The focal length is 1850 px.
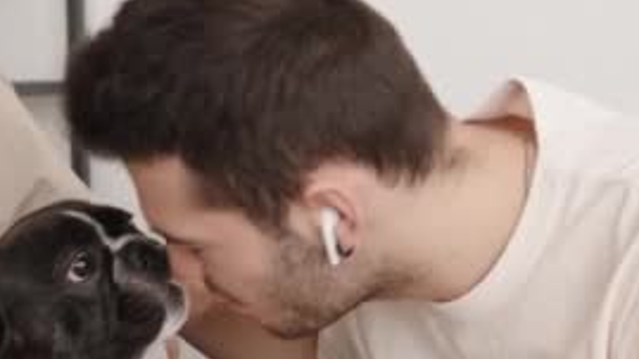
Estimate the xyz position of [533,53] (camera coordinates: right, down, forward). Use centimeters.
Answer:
(26, -15, 228)

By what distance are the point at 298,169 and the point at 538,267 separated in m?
0.24

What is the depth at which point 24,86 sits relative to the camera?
2.76 meters

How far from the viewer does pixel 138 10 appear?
1322 millimetres

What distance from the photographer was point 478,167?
147 centimetres

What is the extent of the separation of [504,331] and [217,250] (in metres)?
0.25

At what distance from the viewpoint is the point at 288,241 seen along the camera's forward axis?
137 centimetres

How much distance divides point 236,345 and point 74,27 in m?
1.08

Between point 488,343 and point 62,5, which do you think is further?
point 62,5

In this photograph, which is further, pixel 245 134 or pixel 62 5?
pixel 62 5

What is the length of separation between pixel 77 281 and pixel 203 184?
174 mm

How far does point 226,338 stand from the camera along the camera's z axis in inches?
70.3

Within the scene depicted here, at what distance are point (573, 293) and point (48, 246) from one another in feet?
1.34

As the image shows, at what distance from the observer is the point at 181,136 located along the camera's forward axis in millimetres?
1311

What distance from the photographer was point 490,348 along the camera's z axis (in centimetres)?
151

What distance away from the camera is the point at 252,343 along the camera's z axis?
5.85 feet

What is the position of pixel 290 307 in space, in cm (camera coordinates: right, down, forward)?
(-2, 10, 141)

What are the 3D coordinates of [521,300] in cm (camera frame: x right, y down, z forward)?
(16, 9, 147)

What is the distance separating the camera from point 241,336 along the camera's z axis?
179 centimetres

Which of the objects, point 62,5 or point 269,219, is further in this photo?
point 62,5

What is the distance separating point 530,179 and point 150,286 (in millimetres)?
316
